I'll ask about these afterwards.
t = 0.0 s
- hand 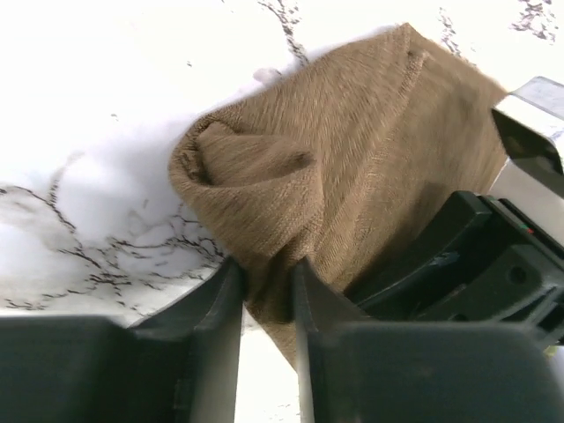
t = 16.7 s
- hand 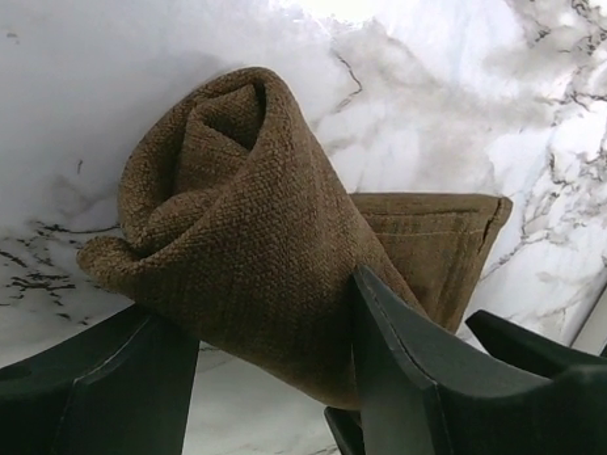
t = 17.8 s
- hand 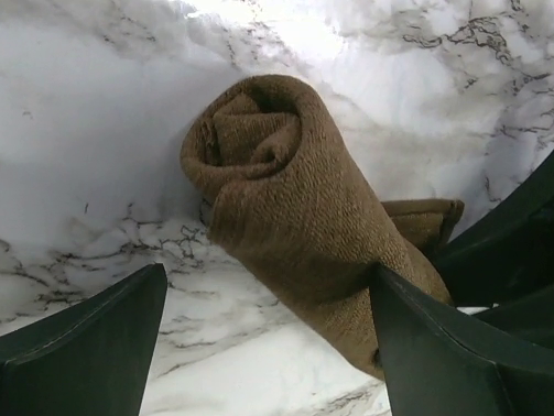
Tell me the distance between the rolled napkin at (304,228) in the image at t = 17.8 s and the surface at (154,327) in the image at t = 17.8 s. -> 0.059 metres
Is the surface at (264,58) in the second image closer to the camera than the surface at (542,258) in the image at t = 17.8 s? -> Yes
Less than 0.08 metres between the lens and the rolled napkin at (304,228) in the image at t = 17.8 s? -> No
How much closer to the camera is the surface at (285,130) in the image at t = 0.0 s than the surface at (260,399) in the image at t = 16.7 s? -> 0.061 metres
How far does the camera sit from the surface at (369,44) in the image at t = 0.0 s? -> 0.143 metres
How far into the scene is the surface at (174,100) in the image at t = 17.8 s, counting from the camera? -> 0.133 metres
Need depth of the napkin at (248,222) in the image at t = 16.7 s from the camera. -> 0.117 metres
